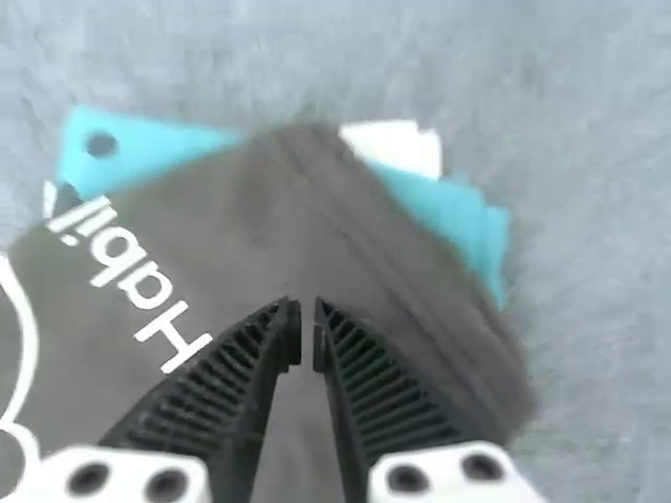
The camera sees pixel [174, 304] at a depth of 172 mm.
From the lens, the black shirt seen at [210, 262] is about 177 mm away.
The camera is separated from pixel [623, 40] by 228 mm.
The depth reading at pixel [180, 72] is 214 mm.
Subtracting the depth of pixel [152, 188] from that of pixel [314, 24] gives 39 mm.
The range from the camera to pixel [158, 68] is 213 mm.
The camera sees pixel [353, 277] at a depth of 185 mm.
